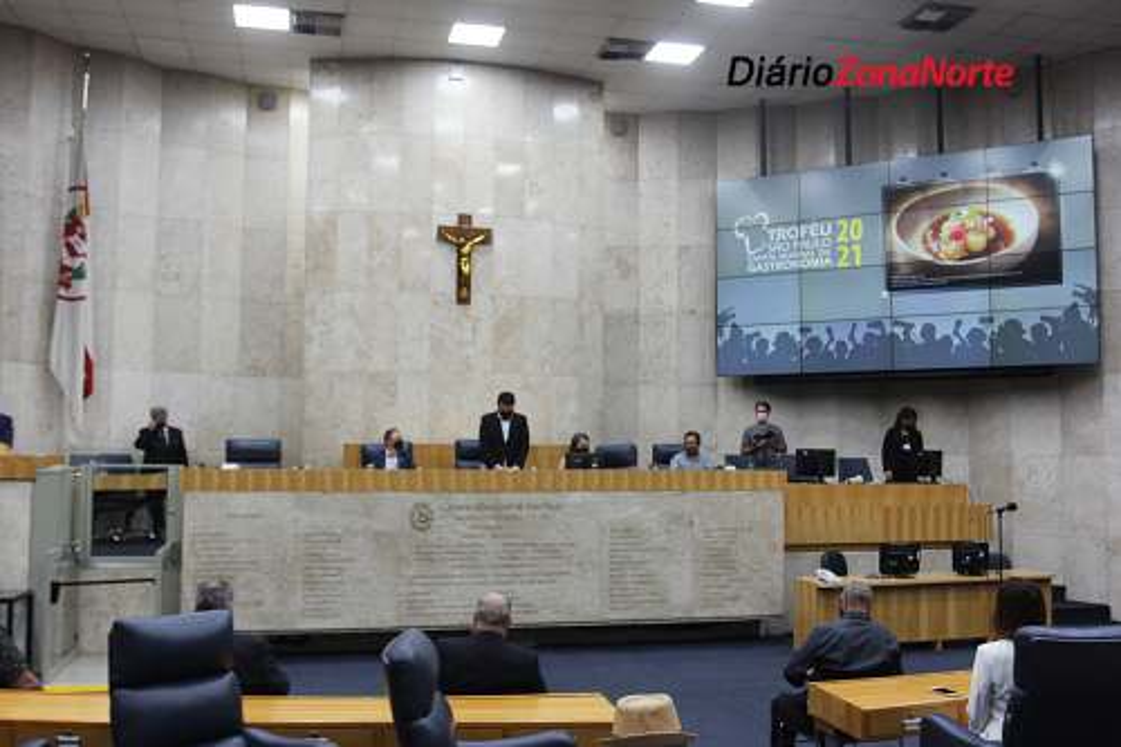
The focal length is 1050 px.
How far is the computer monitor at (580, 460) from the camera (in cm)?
1028.1
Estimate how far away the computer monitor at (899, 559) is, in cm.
968.8
